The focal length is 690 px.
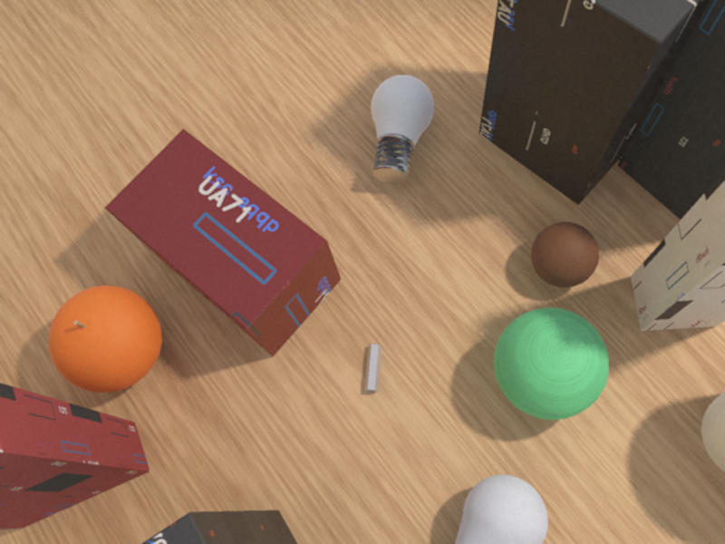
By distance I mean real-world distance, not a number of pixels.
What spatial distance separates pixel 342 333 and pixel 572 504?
0.18 m

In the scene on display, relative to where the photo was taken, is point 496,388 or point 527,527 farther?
point 496,388

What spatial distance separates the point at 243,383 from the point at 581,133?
26.7cm

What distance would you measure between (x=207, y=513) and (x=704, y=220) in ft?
0.89

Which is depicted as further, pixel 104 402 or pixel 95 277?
pixel 95 277

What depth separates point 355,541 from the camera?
42.4cm

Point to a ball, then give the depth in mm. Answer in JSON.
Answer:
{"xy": [565, 254], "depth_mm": 428}

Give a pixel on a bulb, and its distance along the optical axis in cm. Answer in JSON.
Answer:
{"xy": [399, 124], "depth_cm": 47.2}

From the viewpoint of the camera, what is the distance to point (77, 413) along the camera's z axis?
1.240 ft

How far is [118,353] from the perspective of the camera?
0.42 m

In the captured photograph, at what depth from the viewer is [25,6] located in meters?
0.58

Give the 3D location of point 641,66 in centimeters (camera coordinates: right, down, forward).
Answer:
(13.4, -9.9, 33.3)

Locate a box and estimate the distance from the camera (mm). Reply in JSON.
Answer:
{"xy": [228, 240], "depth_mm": 413}

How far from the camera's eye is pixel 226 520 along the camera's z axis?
1.011 feet

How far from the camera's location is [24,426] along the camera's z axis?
0.32 meters

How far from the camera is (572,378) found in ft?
1.25

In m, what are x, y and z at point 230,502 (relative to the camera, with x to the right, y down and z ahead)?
(-0.083, 0.146, 0.438)

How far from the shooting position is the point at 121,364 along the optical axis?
1.382 ft

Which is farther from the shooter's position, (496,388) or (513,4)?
(496,388)

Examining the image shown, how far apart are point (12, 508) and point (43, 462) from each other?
0.262 ft
